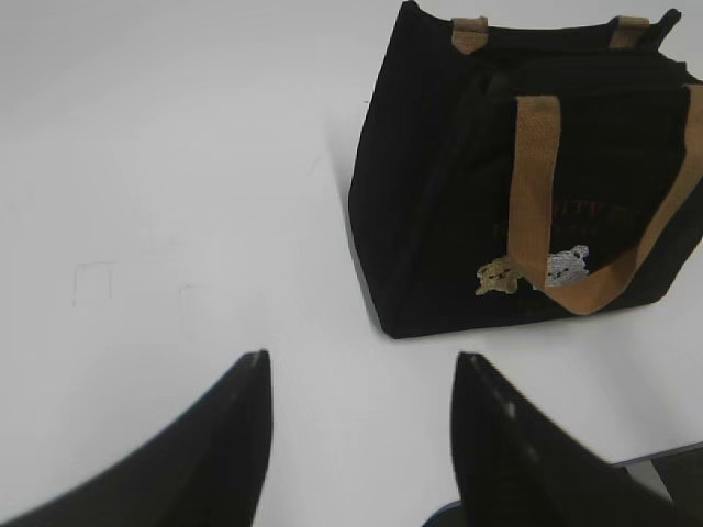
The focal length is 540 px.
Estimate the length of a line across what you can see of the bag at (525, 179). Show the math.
Actual size ≈ 20.4 cm
Edge pixels: (525, 30), (525, 322)
Size in the image = 322 - 30 = 292 px
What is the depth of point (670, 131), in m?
0.316
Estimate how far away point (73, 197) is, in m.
0.425
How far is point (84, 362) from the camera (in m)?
0.347
